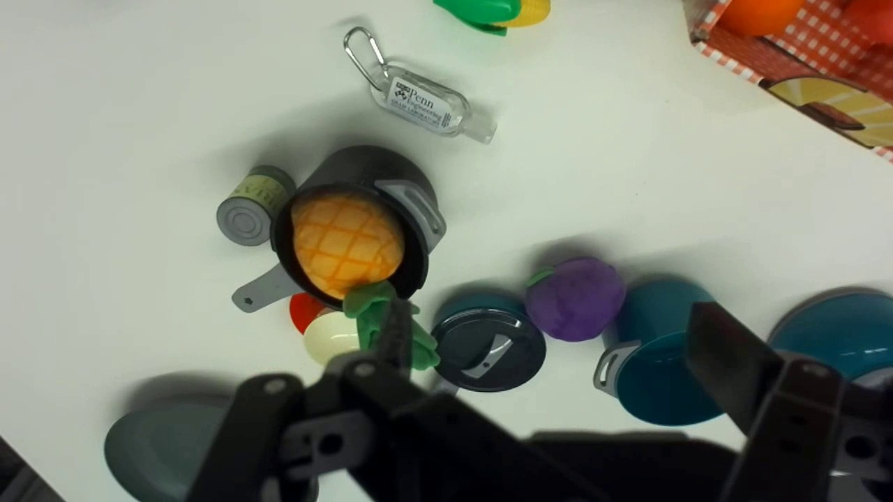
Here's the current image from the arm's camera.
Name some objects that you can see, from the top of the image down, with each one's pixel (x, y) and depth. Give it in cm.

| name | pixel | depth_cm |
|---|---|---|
| red checkered box | [821, 65] | 36.1 |
| hand sanitizer bottle | [431, 105] | 37.9 |
| small tin can | [245, 217] | 38.8 |
| orange toy fruit | [343, 242] | 35.2 |
| purple toy vegetable | [575, 300] | 42.0 |
| teal toy pot | [850, 331] | 44.1 |
| dark pot lid | [481, 349] | 48.1 |
| teal toy pot | [643, 366] | 50.2 |

